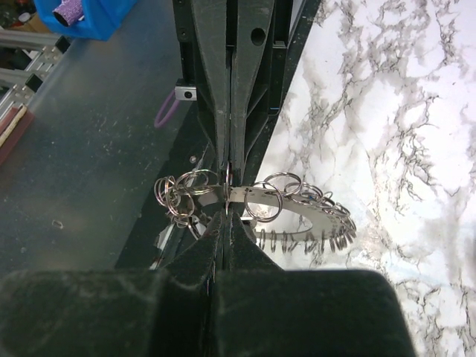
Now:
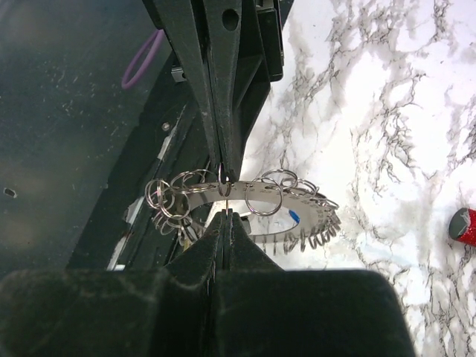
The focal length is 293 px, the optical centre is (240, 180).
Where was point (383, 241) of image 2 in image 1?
[409, 260]
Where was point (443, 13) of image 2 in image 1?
[450, 39]
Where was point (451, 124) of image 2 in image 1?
[469, 141]
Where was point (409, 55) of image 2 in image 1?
[420, 80]
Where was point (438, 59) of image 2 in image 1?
[450, 81]
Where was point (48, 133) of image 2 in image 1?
[91, 171]
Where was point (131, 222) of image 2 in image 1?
[162, 248]
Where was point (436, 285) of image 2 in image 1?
[471, 305]
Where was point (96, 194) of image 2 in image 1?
[131, 223]
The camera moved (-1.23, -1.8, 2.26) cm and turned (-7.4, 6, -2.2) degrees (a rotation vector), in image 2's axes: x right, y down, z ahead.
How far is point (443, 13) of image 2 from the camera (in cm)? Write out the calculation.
Match in image 1: (450, 39)
Lens distortion: small
Without the rotation = (450, 39) rotated by (7.4, -6, 2.2) degrees = (425, 9)
Parallax in x = 425 - 443 = -18 px
Pixels from centre = 425 - 240 = 185 px
Depth = (focal length * move right - pixels from centre * move ahead) / parallax = (293 * (-1.23) - 185 * 2.26) / (-18) = (-360.39 - 418.1) / (-18) = -778.49 / (-18) = 43.2 cm
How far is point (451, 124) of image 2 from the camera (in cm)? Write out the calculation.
Match in image 1: (469, 141)
Lens distortion: small
Without the rotation = (469, 141) rotated by (7.4, -6, 2.2) degrees = (430, 114)
Parallax in x = 430 - 451 = -21 px
Pixels from centre = 430 - 240 = 190 px
Depth = (focal length * move right - pixels from centre * move ahead) / parallax = (293 * (-1.23) - 190 * 2.26) / (-21) = (-360.39 - 429.4) / (-21) = -789.79 / (-21) = 37.6 cm
